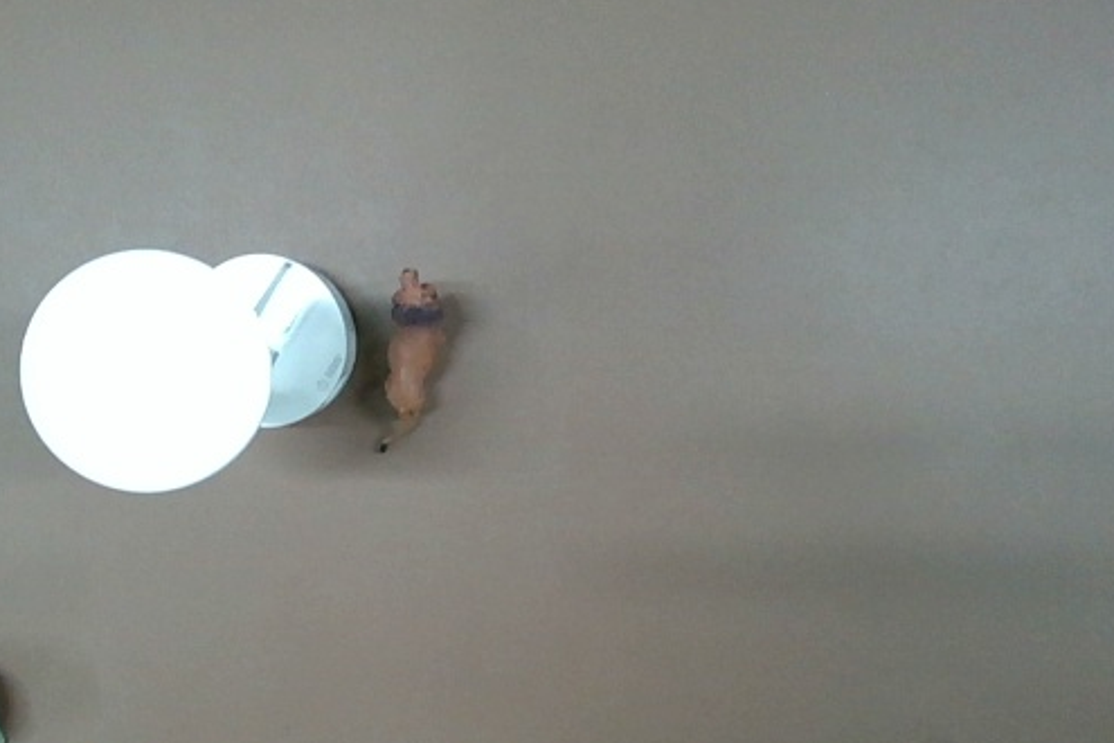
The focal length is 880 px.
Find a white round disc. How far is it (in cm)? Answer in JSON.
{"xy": [142, 365], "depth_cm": 41.5}
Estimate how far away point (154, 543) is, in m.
0.667
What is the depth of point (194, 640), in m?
0.678
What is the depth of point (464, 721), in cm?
67.2
